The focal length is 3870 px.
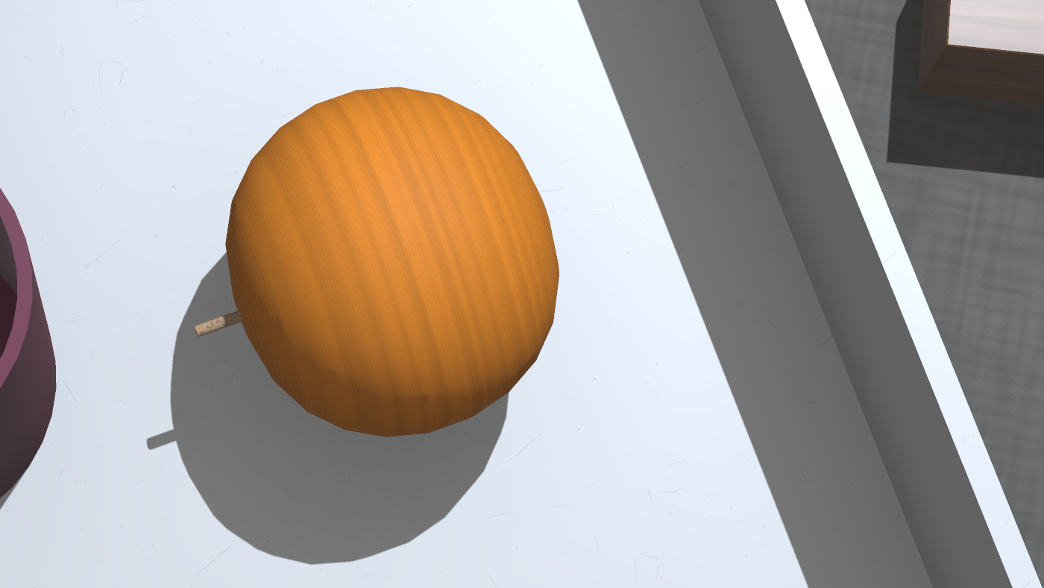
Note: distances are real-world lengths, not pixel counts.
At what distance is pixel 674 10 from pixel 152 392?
149mm

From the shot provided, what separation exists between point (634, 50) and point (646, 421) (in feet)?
0.28

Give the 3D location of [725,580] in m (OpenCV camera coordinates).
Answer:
(0.045, 0.064, 0.863)

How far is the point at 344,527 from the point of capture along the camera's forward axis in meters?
0.86

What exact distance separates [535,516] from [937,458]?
3.83 inches

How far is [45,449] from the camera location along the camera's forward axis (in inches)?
33.83

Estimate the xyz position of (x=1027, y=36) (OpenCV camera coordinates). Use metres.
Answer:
(0.112, -0.057, 0.858)

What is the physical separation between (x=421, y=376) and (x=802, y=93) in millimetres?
101

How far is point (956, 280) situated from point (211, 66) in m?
0.18

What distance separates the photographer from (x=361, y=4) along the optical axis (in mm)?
886

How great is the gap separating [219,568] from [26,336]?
10.4 cm

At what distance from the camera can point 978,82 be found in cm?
88.2

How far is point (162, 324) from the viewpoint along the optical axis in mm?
867

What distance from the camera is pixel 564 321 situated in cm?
87.3

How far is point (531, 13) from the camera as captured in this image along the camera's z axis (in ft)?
2.92

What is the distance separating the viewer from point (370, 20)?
2.906 feet

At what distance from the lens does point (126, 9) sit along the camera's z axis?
88.2cm

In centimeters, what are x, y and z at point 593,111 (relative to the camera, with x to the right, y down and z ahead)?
(1.6, -4.2, 88.4)
